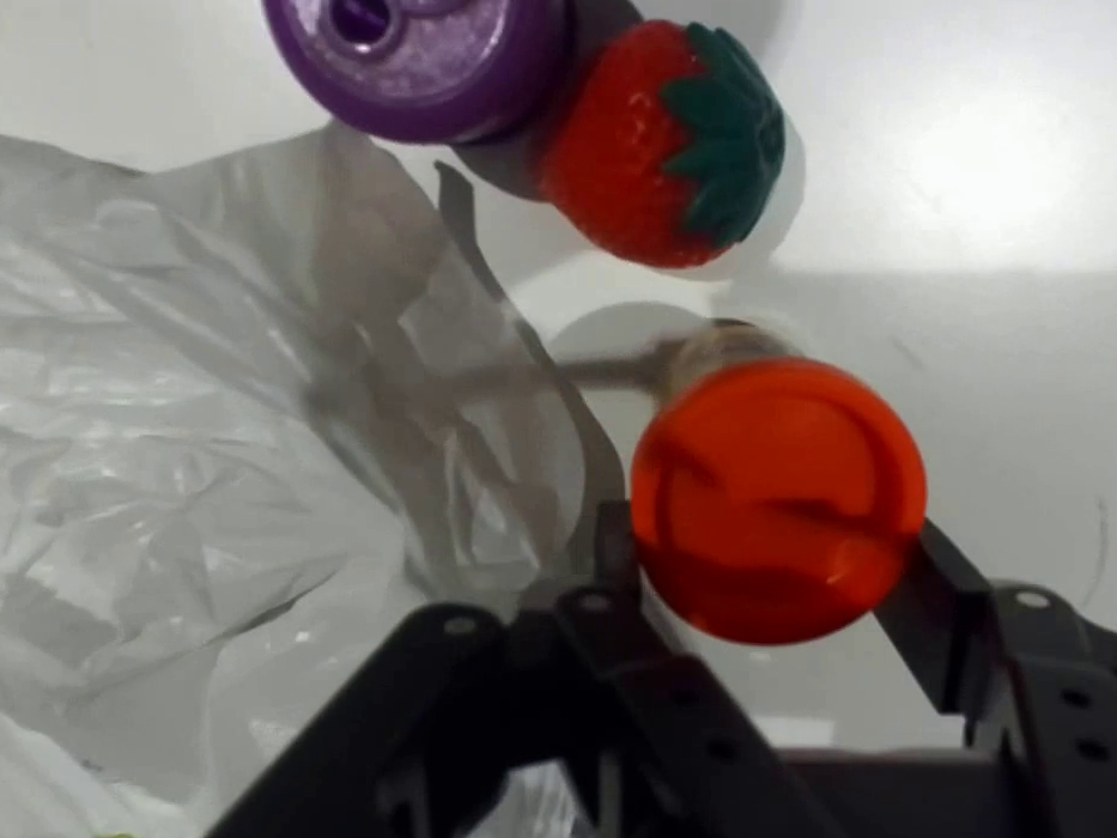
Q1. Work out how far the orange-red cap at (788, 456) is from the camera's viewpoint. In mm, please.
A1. The orange-red cap at (788, 456) sits 144 mm from the camera.

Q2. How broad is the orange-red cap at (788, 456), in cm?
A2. The width across the orange-red cap at (788, 456) works out to 4.9 cm.

